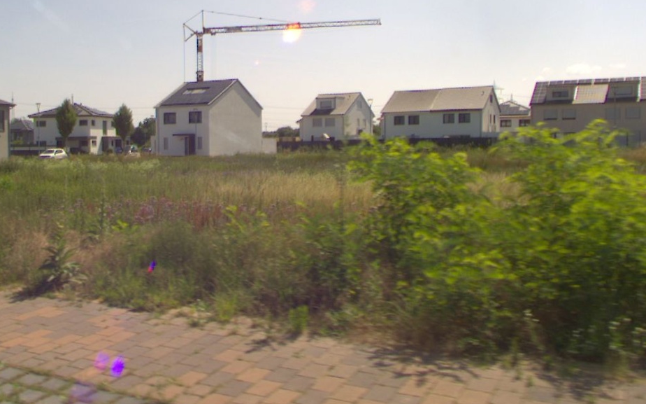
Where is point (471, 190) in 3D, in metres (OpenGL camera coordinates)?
(1.36, 0.12, -6.87)

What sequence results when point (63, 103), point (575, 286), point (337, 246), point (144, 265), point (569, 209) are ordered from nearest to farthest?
point (575, 286) → point (337, 246) → point (569, 209) → point (144, 265) → point (63, 103)

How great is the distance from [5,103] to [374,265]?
7426 cm

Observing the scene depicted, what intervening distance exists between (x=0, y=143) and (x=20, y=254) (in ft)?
234

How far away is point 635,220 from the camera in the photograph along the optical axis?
5.40 metres

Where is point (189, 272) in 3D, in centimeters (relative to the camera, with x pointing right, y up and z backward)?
(-127, -64, -647)

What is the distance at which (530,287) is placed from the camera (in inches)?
237

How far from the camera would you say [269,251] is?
6298 mm

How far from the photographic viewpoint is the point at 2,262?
721 centimetres

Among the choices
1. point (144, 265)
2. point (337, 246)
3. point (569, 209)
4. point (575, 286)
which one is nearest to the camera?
point (575, 286)

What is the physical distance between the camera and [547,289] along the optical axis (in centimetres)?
618

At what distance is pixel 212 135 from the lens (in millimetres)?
77855

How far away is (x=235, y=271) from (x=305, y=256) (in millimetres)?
746

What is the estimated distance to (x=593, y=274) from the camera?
5367 mm

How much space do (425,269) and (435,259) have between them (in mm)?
815

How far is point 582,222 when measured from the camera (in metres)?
5.36

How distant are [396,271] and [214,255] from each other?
170cm

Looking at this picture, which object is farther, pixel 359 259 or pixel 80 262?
pixel 80 262

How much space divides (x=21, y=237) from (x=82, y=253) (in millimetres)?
740

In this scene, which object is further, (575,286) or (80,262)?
(80,262)

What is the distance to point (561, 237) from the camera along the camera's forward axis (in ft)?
18.4

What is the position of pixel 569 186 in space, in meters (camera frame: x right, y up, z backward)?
(2.09, 0.14, -6.48)

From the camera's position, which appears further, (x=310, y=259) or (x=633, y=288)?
(x=310, y=259)
